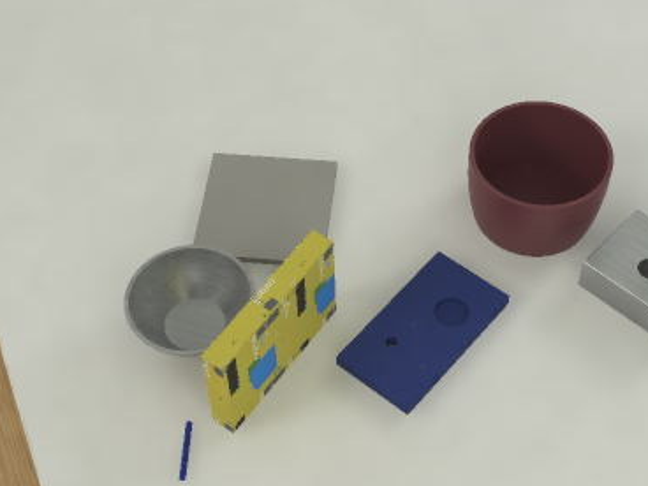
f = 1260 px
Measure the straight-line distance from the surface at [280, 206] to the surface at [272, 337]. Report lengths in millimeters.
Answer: 141 millimetres
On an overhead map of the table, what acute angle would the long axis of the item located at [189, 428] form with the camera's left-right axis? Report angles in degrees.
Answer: 88 deg
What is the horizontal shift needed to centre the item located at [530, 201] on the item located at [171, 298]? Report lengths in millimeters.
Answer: 240 millimetres
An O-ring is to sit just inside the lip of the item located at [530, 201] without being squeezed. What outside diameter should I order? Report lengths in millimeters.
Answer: 85 millimetres
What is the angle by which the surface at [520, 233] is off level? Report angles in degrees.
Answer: 84 deg
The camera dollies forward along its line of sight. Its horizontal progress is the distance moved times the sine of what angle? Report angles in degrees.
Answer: 37 deg
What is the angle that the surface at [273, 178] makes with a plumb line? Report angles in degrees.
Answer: 90 deg
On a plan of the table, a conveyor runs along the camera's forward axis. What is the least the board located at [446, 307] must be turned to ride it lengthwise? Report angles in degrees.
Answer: 42 deg
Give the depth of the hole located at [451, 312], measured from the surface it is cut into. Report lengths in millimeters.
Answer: 5 millimetres
